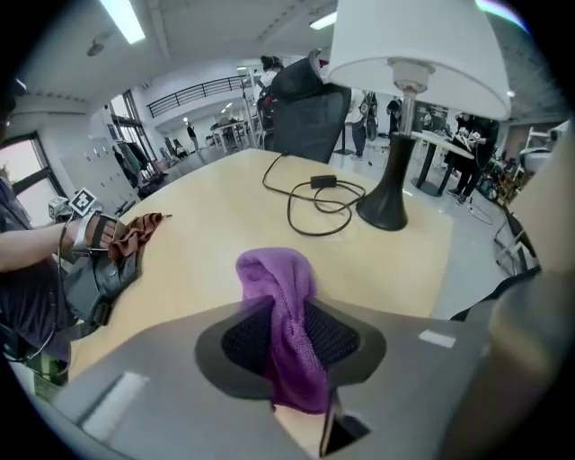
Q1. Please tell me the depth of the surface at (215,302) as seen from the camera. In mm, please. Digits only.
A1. 144

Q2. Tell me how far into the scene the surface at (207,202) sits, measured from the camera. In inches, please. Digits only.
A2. 13.0

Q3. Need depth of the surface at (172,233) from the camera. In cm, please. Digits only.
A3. 25.8

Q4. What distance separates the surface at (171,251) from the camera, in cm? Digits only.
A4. 21.7

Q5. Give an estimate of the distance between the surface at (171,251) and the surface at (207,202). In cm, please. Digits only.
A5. 16.2

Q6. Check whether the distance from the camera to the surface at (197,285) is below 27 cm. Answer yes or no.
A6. Yes

